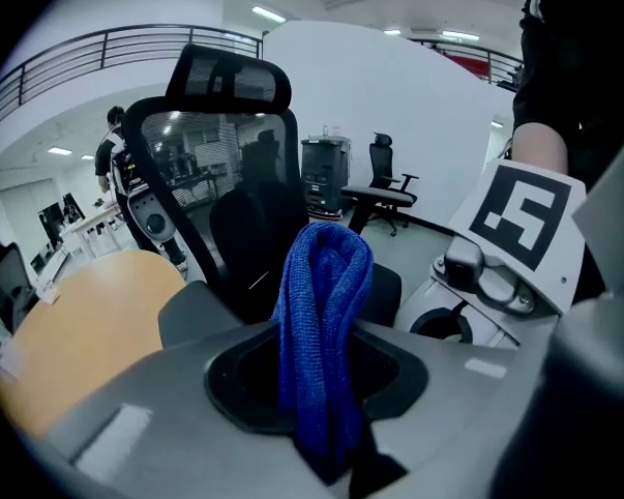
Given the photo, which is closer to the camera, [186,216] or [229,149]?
[186,216]

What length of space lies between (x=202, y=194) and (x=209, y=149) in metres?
0.11

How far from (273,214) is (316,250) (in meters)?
0.42

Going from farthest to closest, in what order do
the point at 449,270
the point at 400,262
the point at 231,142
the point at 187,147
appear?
the point at 400,262 → the point at 231,142 → the point at 187,147 → the point at 449,270

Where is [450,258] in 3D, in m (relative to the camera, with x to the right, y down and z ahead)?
(0.095, 0.007, 0.086)

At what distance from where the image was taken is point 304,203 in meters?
0.59

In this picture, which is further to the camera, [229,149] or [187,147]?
[229,149]

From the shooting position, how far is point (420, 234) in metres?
1.81

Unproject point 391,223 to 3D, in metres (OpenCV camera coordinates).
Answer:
(1.013, -0.331, 1.833)

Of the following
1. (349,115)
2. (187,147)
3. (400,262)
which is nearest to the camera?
(187,147)

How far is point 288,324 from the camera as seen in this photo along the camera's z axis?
71 mm

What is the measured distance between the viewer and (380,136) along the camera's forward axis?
5.132ft

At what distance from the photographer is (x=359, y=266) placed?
92mm

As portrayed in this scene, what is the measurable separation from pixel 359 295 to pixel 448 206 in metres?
2.47

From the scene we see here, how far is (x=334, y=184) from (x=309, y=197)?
410mm

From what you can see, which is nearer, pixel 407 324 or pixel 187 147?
pixel 407 324

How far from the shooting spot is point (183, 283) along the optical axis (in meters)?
0.25

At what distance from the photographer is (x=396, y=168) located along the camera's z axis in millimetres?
1835

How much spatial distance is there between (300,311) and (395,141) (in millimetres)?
2438

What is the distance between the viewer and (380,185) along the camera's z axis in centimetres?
171.2

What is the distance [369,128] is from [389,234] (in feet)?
4.94

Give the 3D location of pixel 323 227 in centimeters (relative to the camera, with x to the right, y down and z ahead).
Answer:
(0.8, -1.5, 10.2)

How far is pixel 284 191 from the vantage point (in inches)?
19.62
